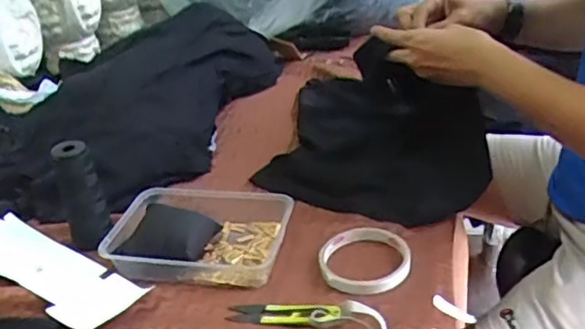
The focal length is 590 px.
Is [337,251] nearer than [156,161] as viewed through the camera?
Yes

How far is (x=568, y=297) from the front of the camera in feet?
2.11

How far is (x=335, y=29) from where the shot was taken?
4.106 feet

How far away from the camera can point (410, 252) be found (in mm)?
560

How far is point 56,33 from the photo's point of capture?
1.04m

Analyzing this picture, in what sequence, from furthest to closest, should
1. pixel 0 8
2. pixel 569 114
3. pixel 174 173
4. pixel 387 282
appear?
pixel 0 8
pixel 174 173
pixel 569 114
pixel 387 282

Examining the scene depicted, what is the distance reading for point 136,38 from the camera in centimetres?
95.9

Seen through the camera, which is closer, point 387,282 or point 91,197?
point 387,282

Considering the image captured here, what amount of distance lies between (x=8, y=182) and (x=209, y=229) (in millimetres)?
281

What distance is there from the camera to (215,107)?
2.901 ft

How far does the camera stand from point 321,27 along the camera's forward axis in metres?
1.24

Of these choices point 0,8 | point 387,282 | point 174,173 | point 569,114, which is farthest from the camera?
point 0,8

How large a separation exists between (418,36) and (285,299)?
13.29 inches

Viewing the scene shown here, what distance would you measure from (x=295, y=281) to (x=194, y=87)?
40.8 centimetres

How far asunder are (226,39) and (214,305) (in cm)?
57.6

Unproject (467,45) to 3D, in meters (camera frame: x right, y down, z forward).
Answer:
(0.191, -0.130, 0.642)

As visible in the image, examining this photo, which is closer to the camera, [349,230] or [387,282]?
[387,282]

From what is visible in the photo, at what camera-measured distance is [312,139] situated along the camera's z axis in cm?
82.5

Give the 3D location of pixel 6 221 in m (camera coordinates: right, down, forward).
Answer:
(-0.316, 0.063, 0.650)

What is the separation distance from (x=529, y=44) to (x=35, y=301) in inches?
29.50

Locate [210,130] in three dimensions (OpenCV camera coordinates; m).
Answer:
(-0.117, -0.049, 0.846)

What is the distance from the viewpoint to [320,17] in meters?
1.23

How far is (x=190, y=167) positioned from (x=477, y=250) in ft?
3.24
